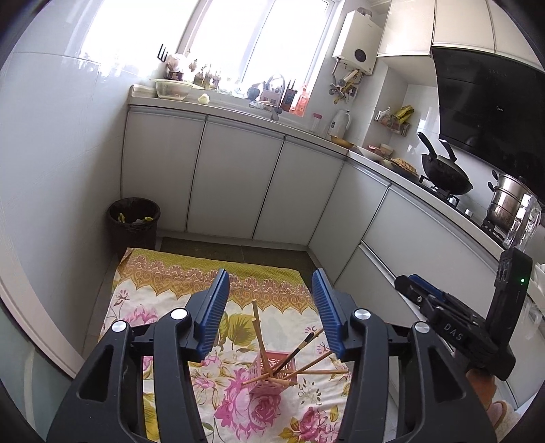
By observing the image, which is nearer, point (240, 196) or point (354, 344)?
point (354, 344)

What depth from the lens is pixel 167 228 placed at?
1075 millimetres

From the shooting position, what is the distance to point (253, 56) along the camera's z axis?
1234 millimetres

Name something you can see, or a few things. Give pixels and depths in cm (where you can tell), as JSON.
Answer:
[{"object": "pink slotted utensil holder", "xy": [265, 388], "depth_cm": 32.1}, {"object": "dark waste bin", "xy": [133, 221]}, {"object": "steel pot", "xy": [511, 200]}, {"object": "wok", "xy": [445, 174], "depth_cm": 69.4}, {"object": "floral cloth", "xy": [164, 306], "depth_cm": 45.3}]

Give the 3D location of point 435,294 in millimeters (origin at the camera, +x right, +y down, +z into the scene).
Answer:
(190, 84, 180)

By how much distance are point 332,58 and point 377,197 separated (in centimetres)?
121.3

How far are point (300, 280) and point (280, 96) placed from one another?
4.131ft

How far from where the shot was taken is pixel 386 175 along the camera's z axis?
837 millimetres

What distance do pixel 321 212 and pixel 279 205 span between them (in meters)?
0.29

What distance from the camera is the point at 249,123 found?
0.90 m

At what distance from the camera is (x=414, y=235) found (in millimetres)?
696

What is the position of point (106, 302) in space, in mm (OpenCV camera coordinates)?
(-698, 335, 632)

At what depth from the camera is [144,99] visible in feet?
2.26

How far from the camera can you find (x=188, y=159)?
920 millimetres

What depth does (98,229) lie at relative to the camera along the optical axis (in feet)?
2.17

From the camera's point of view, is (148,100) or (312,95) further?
(312,95)

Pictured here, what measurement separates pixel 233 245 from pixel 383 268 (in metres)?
0.88

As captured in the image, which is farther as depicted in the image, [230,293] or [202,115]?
[202,115]
